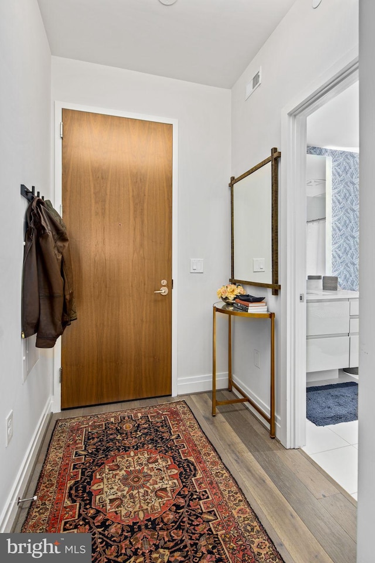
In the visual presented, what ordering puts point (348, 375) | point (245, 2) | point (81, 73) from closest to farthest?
1. point (245, 2)
2. point (81, 73)
3. point (348, 375)

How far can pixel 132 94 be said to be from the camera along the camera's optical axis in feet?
8.32

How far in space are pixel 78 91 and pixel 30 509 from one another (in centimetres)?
276

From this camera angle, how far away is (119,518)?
138 cm

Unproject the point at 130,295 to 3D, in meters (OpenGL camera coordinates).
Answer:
(-0.48, -0.12, -2.55)

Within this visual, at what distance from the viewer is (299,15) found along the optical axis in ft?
5.93

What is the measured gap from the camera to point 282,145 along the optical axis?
77.6 inches

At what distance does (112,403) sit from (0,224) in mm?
1810

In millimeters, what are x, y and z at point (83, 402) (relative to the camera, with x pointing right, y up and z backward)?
(-847, -986, -2471)

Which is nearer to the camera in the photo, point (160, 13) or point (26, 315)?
point (26, 315)

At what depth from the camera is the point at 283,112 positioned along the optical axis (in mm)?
1939

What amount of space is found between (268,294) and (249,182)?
917 millimetres

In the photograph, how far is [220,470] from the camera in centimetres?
170

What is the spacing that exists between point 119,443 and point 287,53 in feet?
8.91

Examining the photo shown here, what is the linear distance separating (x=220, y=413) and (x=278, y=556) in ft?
3.82

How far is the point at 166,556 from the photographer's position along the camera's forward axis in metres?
1.20

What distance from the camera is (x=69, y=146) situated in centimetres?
239

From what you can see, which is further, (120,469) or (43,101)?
(43,101)

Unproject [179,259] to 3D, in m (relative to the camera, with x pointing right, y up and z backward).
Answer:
(-0.08, 0.19, -2.69)

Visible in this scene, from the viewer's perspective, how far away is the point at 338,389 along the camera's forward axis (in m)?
2.87

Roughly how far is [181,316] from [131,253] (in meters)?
0.71

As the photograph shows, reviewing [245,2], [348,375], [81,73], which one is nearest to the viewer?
[245,2]
